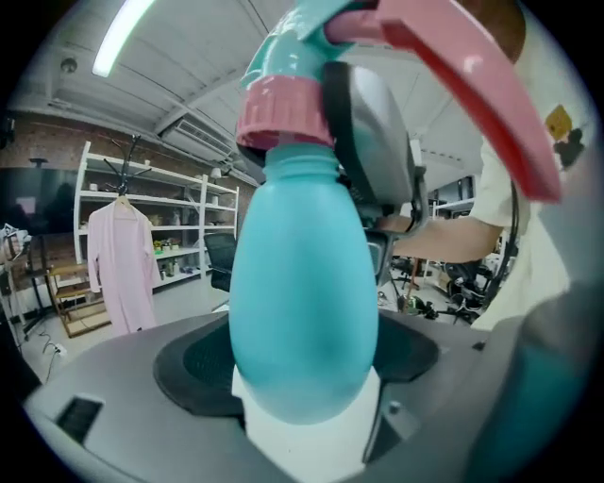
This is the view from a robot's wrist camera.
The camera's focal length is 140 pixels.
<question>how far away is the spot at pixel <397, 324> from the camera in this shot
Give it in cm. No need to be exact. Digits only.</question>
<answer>6</answer>
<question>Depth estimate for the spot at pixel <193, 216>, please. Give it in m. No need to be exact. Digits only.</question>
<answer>2.54</answer>
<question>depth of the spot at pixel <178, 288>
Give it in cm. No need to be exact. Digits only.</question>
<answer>199</answer>
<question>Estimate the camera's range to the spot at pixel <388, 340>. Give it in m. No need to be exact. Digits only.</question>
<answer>0.06</answer>
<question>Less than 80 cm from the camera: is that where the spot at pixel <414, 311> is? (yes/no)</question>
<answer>No</answer>
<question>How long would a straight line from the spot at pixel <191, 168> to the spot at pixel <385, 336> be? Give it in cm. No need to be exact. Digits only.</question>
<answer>407</answer>
